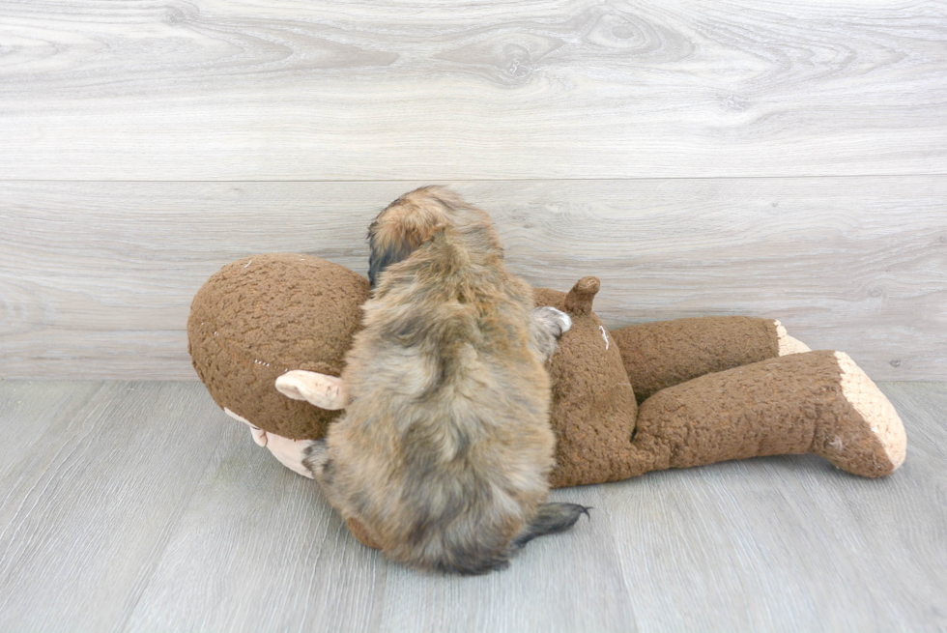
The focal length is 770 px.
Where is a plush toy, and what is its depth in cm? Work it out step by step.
Pixel: (588, 375)
Opposite edges: (192, 336), (898, 418)
Span in pixels = sqrt((898 - 192)^2 + (418 - 336)^2) = 711 px
Actual span: about 54.2 cm
Distance from the camera = focal length * actual span / span in pixels = 770 * 54.2 / 711 = 58.7 cm
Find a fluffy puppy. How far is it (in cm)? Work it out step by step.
Pixel: (444, 396)
Opposite edges: (439, 187), (450, 570)
Span in pixels = sqrt((450 - 439)^2 + (570 - 187)^2) = 383 px
Actual span: about 25.0 cm
Distance from the camera = focal length * actual span / span in pixels = 770 * 25.0 / 383 = 50.3 cm
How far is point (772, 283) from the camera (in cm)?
70.6
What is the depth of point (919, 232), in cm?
68.4
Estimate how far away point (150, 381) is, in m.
0.761
